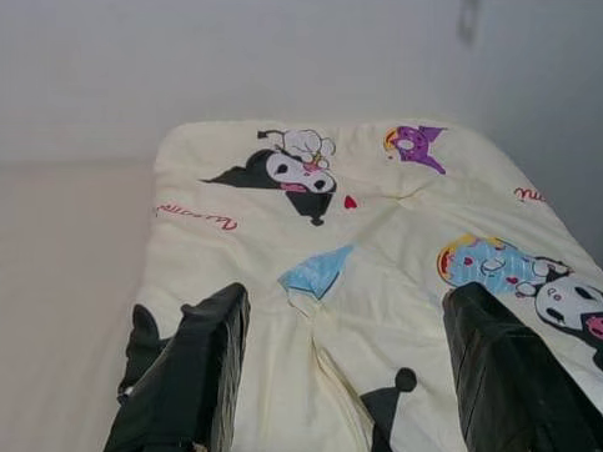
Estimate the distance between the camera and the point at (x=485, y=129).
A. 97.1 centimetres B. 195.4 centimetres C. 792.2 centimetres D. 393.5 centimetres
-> A
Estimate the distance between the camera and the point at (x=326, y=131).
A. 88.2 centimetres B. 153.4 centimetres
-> A
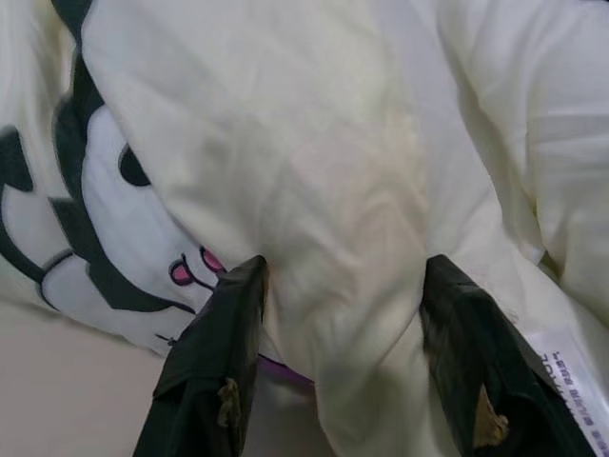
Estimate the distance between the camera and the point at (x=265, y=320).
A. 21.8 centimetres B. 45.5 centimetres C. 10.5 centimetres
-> C
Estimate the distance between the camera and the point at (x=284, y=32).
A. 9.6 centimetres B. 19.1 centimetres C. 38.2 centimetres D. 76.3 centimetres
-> A
